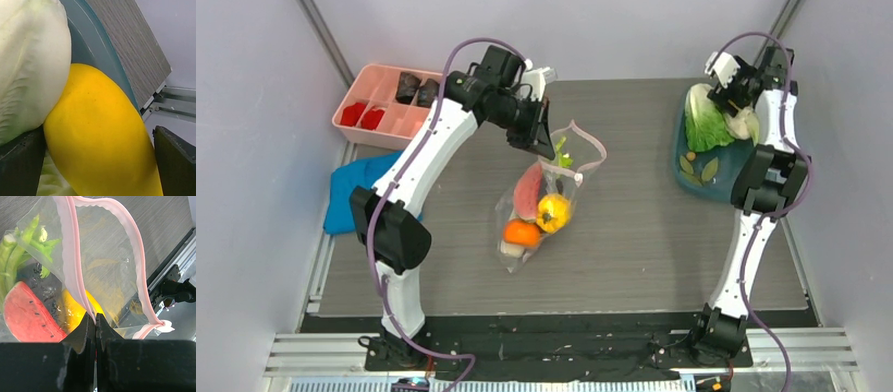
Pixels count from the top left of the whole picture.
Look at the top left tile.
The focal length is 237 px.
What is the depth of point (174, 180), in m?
0.108
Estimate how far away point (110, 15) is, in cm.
24.9
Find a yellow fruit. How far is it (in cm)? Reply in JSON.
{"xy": [102, 146], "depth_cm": 11.6}
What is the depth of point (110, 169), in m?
0.119
